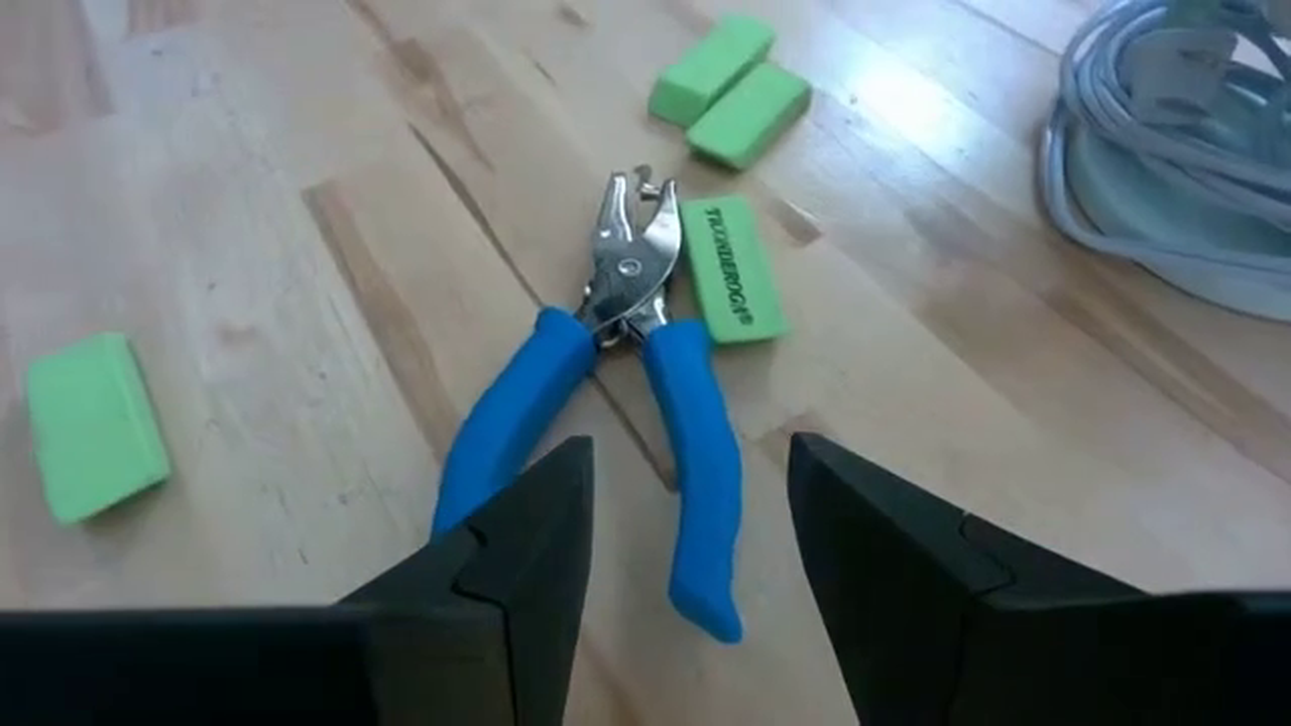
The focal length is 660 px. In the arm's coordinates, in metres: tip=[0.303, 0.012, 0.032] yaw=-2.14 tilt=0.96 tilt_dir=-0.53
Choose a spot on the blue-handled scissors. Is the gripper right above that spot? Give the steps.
Blue-handled scissors: pixel (692, 434)
Going straight down, the gripper lands at: (702, 527)
Gap right in the image ≈ -0.002 m
Gap up in the image ≈ 0.021 m
Image right, in the arm's axes = (cos(yaw), sin(yaw)) = (cos(-2.14), sin(-2.14)) = (-0.539, -0.842)
Image up, in the arm's axes = (-sin(yaw), cos(yaw)) = (0.842, -0.539)
Move = gap right × image right + gap up × image up = -0.002 × (-0.539, -0.842) + 0.021 × (0.842, -0.539) = (0.019, -0.010) m
Goal = tip + move = (0.303, 0.012) + (0.019, -0.010) = (0.322, 0.002) m
Length of the move = √(0.019² + (-0.010)²) = 0.021 m
Lined up (within 0.02 m)? 0.021 ≥ 0.02, so no
